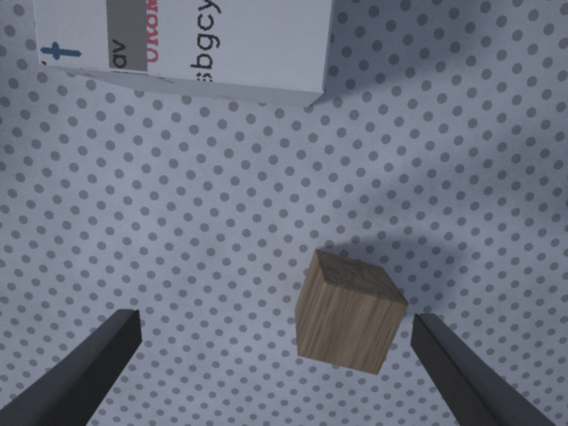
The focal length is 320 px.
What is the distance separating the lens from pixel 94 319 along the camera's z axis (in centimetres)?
16.5

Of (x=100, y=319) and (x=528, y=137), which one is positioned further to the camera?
(x=100, y=319)

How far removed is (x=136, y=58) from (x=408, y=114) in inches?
4.35

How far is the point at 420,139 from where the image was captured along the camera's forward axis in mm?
143

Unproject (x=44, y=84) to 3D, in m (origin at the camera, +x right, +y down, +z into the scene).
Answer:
(-0.103, -0.055, 0.136)

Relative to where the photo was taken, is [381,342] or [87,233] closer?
[381,342]

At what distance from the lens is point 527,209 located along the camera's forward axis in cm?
15.2

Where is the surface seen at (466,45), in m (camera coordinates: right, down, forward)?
(0.077, -0.071, 0.133)

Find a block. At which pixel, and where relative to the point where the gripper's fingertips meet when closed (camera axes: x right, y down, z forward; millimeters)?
[347,312], offset (27, 7, 35)

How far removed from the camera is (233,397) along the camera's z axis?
179 millimetres

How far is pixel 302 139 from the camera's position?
14.2 centimetres

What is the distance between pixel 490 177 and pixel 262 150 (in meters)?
0.107

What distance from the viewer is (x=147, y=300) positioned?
16.3cm

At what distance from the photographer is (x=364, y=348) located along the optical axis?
12.9cm

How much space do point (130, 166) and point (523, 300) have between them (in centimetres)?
20.7

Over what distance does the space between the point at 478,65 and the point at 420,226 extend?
0.074m

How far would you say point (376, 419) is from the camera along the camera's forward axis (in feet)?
0.602
